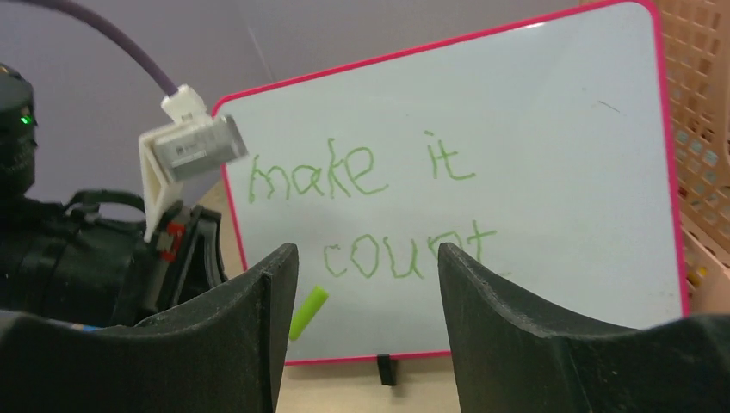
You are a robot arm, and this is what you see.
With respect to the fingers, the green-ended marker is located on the left.
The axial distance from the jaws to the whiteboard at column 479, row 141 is 18 cm.
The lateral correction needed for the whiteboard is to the right.
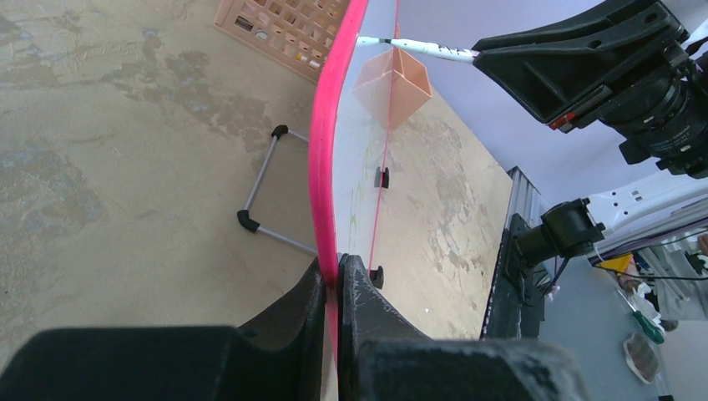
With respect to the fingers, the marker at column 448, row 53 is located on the right.
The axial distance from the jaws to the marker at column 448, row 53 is 20 cm.
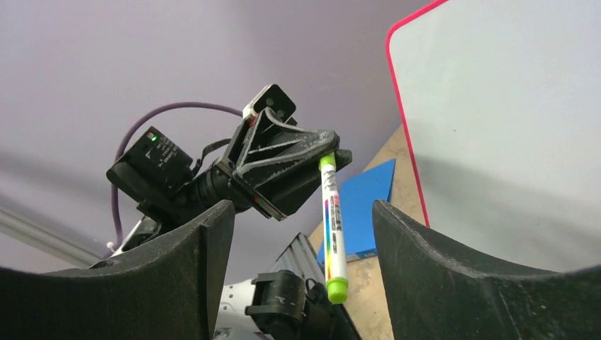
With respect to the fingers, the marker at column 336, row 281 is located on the right.
